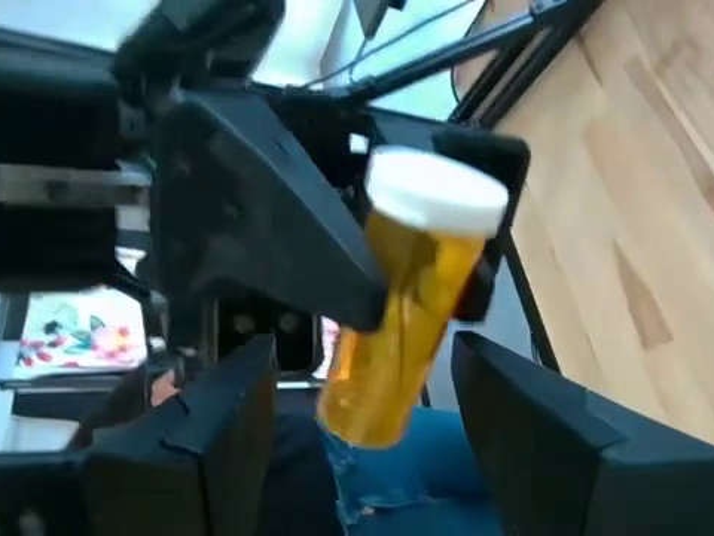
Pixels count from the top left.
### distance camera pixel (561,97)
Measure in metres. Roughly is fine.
0.58

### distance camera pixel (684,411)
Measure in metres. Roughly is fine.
0.43

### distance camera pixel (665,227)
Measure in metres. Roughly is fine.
0.46

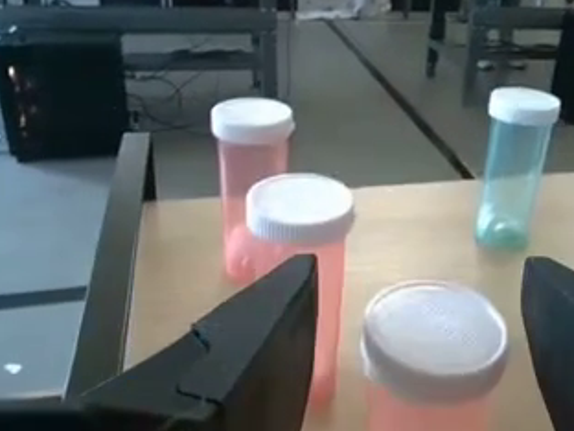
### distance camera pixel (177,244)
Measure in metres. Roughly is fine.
0.24

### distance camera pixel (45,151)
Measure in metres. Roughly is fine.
2.60

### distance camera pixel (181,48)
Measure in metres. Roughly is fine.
2.94

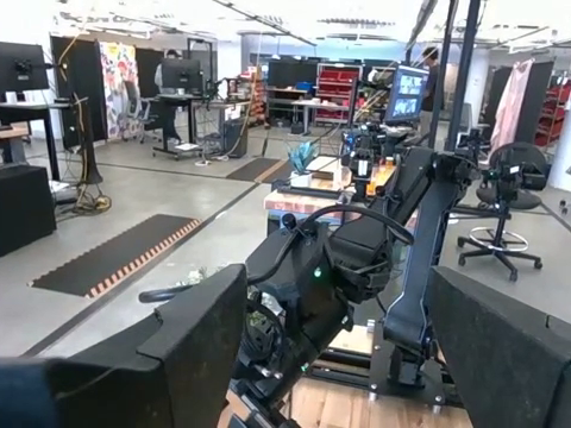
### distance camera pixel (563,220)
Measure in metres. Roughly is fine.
4.06

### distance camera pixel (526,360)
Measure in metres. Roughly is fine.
0.06

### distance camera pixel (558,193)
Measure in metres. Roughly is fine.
4.95

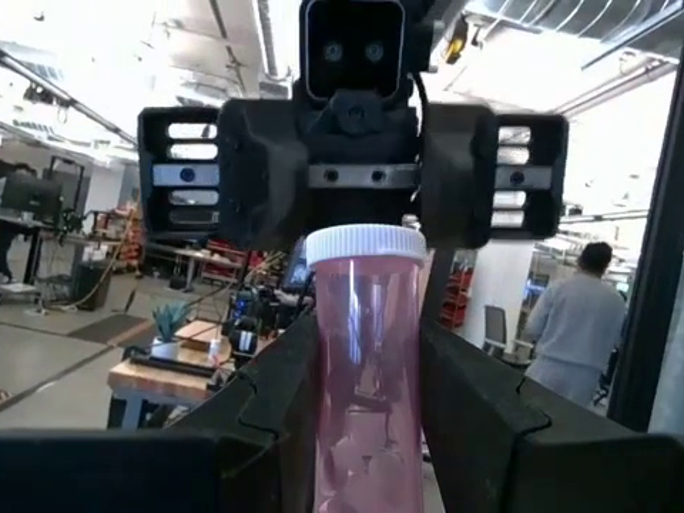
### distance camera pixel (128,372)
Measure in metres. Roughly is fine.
1.55

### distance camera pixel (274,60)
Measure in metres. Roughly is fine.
4.04

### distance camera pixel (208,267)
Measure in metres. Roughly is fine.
5.94

